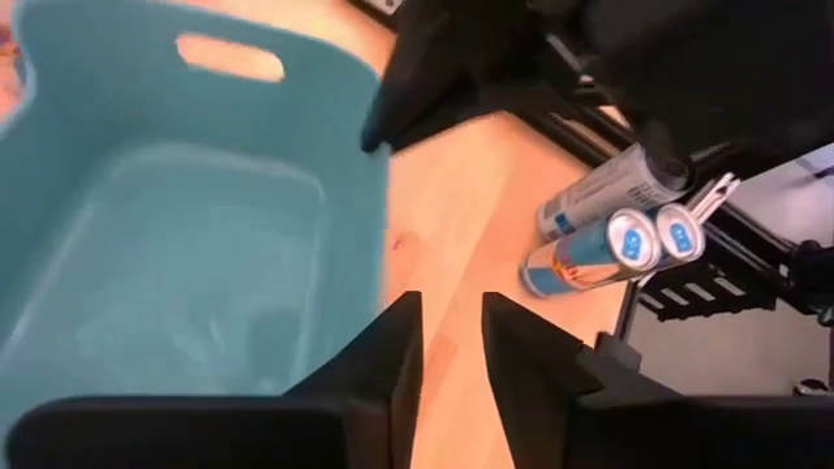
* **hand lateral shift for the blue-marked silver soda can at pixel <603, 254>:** 137 millimeters right
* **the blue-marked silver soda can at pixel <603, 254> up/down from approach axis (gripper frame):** 72 millimeters down
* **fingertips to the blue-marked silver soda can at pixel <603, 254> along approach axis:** 218 millimeters
